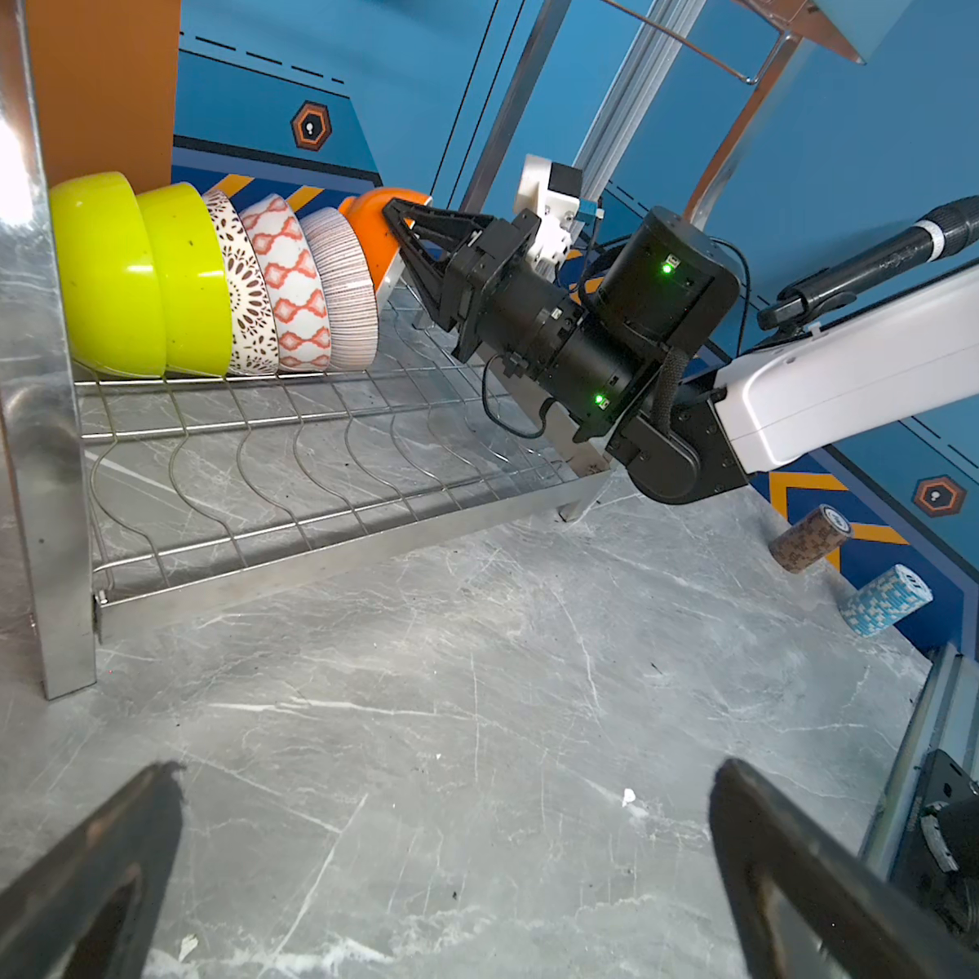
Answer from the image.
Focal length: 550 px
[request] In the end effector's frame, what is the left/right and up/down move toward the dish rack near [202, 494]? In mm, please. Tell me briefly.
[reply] Move the gripper 161 millimeters left and 81 millimeters down.
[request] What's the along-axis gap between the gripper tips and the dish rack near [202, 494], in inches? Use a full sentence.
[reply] Counting only the direction the gripper points, the dish rack near [202, 494] is ahead of the jaw tips by 9.9 inches.
